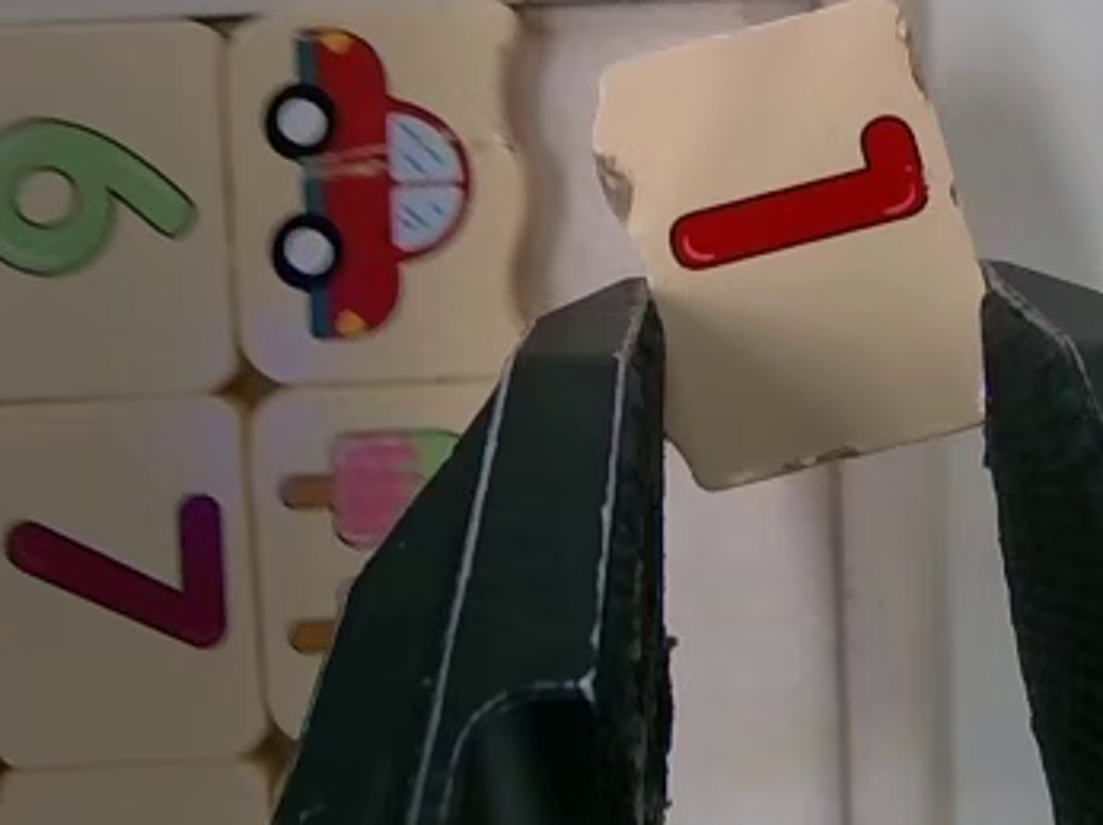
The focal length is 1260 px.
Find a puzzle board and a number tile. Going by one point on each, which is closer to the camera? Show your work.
Puzzle board: pixel (71, 160), depth ≈ 12.1 cm
Number tile: pixel (773, 160), depth ≈ 9.9 cm
Comparison: 9.9 < 12.1
Closer to the camera: number tile
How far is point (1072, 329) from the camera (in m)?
0.084
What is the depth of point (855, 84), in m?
0.100
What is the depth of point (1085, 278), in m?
0.126
